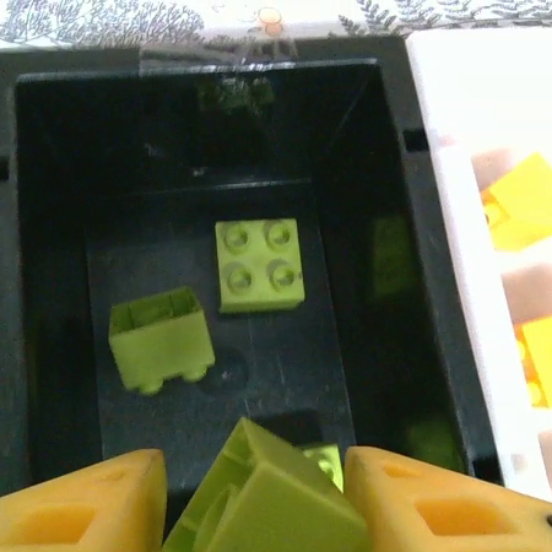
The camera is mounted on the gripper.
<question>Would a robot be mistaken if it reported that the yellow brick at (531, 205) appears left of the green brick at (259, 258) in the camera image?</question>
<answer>yes</answer>
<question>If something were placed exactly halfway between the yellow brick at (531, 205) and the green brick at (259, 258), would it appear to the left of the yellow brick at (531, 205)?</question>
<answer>yes</answer>
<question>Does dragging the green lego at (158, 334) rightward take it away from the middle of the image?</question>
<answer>no</answer>
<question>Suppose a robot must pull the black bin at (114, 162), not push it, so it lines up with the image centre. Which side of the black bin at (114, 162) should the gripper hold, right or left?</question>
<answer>right</answer>
